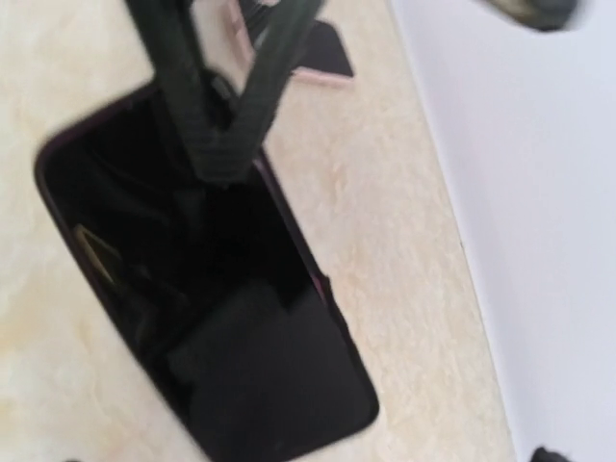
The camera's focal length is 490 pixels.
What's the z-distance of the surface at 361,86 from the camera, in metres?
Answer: 0.519 m
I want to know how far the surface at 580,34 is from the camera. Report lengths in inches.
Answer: 19.8 in
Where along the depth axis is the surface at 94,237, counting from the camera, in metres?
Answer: 0.157 m
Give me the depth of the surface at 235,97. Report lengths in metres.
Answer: 0.146 m
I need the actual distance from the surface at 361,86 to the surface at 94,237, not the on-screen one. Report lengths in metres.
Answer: 0.417 m
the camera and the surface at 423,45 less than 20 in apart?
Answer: no
